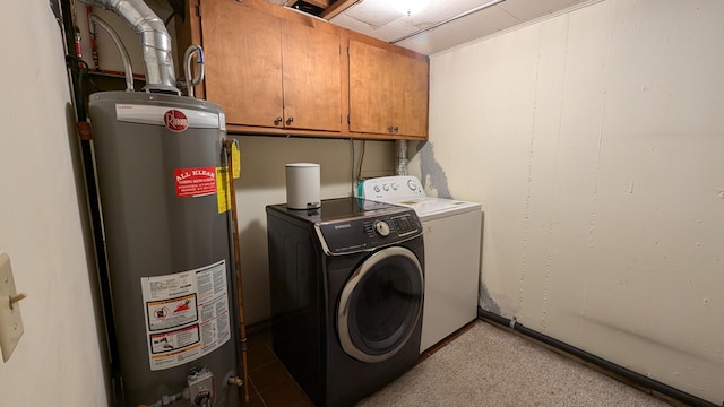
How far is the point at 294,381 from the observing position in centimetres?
165

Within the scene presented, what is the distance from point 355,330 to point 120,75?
1.72 m

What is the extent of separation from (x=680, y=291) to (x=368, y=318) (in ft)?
5.11

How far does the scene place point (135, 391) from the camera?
40.2 inches

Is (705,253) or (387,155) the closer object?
(705,253)

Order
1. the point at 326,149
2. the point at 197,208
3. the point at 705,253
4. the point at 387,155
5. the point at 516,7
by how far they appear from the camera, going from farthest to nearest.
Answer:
the point at 387,155, the point at 326,149, the point at 516,7, the point at 705,253, the point at 197,208

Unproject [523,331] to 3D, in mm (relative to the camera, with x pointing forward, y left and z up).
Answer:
(2066, -1127, -898)

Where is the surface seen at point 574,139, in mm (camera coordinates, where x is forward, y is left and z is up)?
(1752, -1257, 379)

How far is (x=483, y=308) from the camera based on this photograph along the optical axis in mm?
2291

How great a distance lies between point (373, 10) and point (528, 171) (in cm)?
140

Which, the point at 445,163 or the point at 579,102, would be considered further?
the point at 445,163

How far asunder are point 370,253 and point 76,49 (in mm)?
1384

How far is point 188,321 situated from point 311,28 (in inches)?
64.3

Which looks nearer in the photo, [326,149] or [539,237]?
[539,237]

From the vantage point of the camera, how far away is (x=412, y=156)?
272cm

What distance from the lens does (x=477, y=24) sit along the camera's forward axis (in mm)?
1887

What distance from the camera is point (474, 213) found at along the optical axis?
2.09m

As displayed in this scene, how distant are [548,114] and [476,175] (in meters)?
0.60

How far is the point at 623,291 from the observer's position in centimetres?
164

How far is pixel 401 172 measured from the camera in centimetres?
265

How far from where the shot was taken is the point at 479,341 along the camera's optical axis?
2.02 metres

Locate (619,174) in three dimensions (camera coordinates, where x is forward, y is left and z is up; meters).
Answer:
(1.61, -1.40, 0.16)

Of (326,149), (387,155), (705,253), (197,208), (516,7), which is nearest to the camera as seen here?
(197,208)
